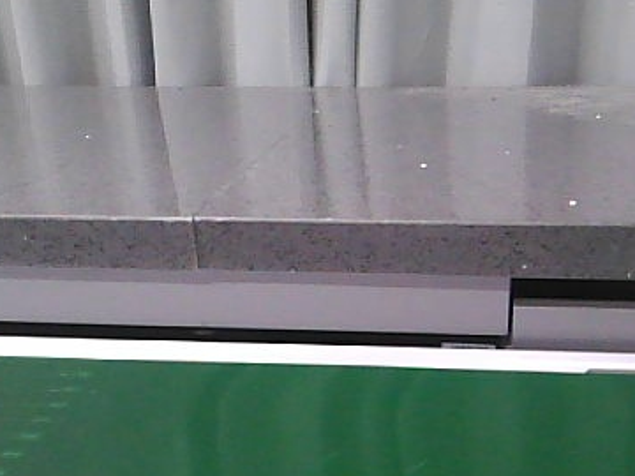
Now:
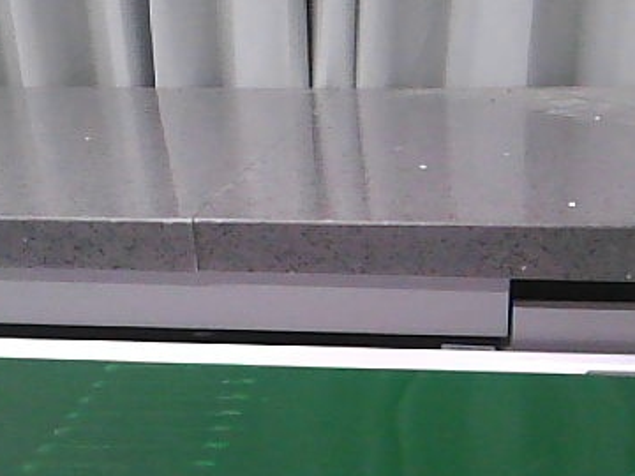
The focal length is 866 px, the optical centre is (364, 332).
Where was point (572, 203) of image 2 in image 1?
[573, 202]
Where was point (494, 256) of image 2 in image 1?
[495, 254]
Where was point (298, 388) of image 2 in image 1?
[298, 386]
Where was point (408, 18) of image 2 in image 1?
[409, 17]
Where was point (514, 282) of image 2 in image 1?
[514, 281]
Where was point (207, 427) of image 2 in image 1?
[206, 425]
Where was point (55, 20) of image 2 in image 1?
[56, 19]
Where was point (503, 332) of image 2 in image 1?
[504, 330]
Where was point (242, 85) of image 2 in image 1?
[243, 84]
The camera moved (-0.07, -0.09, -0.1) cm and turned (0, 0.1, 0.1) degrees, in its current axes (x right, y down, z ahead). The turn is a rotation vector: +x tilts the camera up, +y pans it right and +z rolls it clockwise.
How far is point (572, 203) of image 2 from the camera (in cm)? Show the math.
Same point in image 1: (573, 202)
Lens distortion: small
Corrected for the turn = (573, 202) rotated by (0, -0.1, -0.1) degrees = (571, 202)
Parallax in x = 571 - 572 = -1 px, too small to triangulate
Depth by eye ~ 62.6 cm
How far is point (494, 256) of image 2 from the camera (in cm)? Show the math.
Same point in image 1: (495, 254)
Lens distortion: small
Corrected for the turn = (495, 254) rotated by (0, -0.1, -0.1) degrees = (493, 254)
Parallax in y = 254 - 256 = -2 px, too small to triangulate
Depth by eye ~ 59.2 cm
